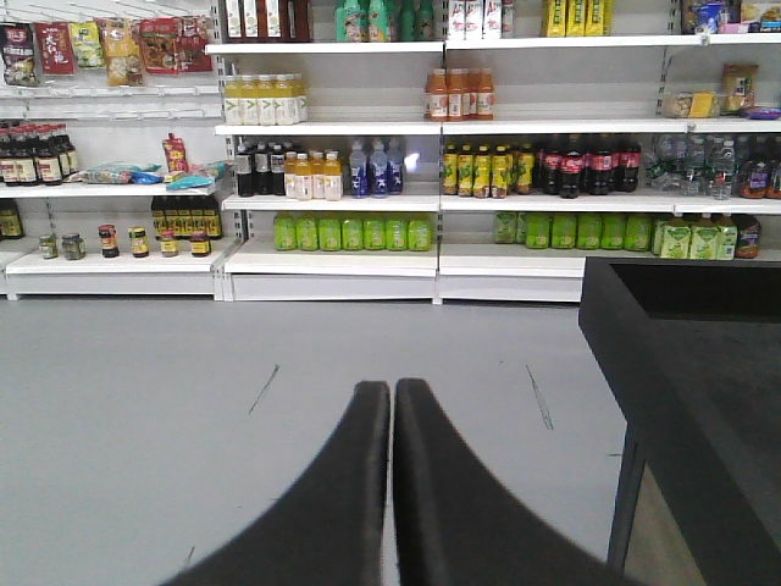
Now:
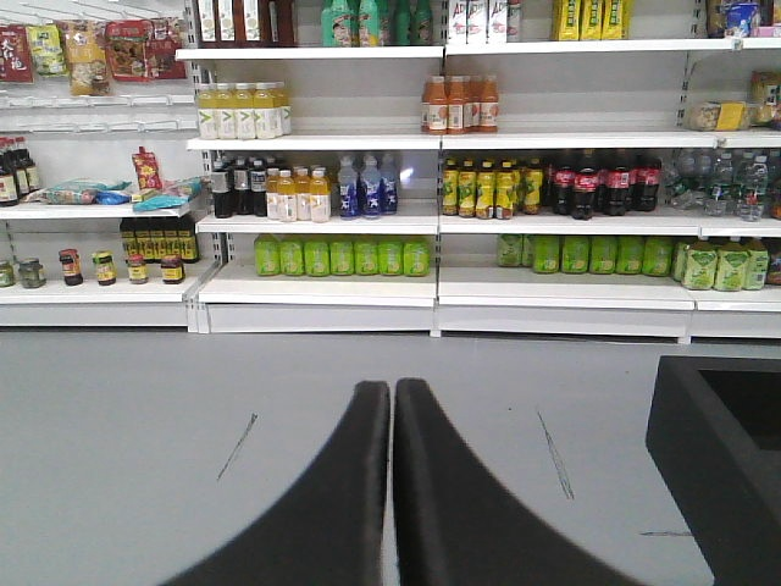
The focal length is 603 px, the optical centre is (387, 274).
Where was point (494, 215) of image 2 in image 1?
[490, 194]
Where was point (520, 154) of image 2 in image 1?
[513, 139]
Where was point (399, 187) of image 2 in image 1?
[405, 170]
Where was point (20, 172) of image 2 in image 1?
[62, 156]
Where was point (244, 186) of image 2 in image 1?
[265, 168]
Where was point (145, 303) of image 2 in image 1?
[176, 273]
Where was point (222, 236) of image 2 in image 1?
[243, 214]
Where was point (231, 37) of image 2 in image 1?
[254, 33]
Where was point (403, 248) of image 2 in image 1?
[408, 225]
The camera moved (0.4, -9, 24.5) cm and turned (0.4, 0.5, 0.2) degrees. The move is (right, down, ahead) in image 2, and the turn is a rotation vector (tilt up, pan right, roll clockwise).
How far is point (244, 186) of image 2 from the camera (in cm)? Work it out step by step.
Match in image 1: (265, 168)
Lens distortion: small
With the camera's turn undone = (265, 168) rotated by (-0.4, -0.5, -0.2) degrees = (259, 173)
Parallax in x = 259 - 244 = 15 px
Pixels from centre = 259 - 387 = -128 px
Depth = (focal length * move right - pixels from centre * move ahead) / parallax = (603 * 0.4 - (-128) * 24.5) / 15 = (241.2 - (-3136)) / 15 = 3377.2 / 15 = 225.1 cm
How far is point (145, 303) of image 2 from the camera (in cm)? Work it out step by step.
Match in image 1: (176, 273)
Lens distortion: small
With the camera's turn undone = (176, 273) rotated by (-0.4, -0.5, -0.2) degrees = (170, 278)
Parallax in x = 170 - 145 = 25 px
Pixels from centre = 170 - 387 = -217 px
Depth = (focal length * move right - pixels from centre * move ahead) / parallax = (603 * 0.4 - (-217) * 24.5) / 25 = (241.2 - (-5316.5)) / 25 = 5557.7 / 25 = 222.3 cm
